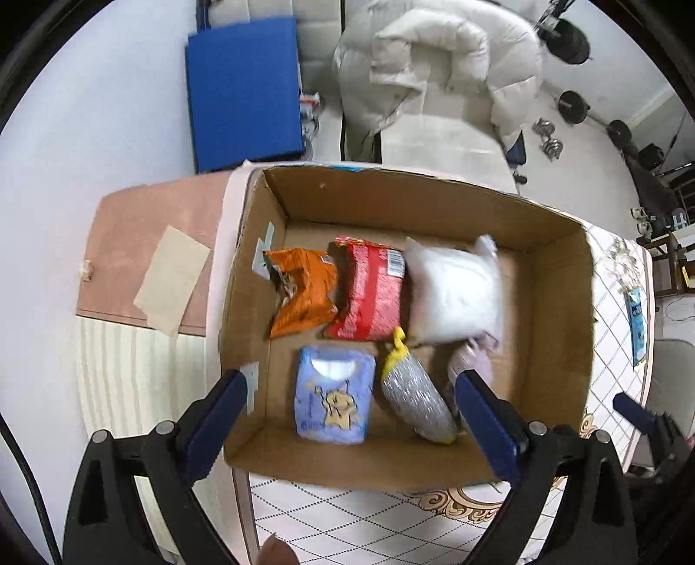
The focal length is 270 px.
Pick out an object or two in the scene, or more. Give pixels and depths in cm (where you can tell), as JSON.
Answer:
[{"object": "blue panel", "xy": [243, 91], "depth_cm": 49.2}, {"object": "orange snack bag", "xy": [304, 296], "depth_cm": 22.7}, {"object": "red packet", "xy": [374, 291], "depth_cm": 25.5}, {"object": "white puffy jacket", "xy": [469, 38]}, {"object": "blue tissue pack", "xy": [335, 396], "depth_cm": 24.6}]

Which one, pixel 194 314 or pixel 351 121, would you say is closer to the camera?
pixel 194 314

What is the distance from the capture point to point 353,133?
0.706 meters

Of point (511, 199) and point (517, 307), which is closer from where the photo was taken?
point (511, 199)

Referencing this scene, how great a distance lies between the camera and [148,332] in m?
0.288

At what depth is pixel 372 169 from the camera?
19.4 cm

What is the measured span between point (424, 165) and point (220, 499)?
2.778ft

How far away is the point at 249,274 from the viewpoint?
215 mm

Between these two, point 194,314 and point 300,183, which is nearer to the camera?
point 300,183

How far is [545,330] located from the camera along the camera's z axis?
0.852 ft

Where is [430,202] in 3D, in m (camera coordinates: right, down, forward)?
(0.075, -0.085, 0.230)

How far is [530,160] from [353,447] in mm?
1650

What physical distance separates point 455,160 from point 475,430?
2.519 feet

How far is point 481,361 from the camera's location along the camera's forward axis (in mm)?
240

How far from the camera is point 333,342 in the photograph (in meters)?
0.286

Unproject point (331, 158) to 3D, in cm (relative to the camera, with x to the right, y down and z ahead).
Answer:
(-4.9, -36.1, 64.0)

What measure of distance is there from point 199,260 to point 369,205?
22.1cm

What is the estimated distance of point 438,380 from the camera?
11.09 inches
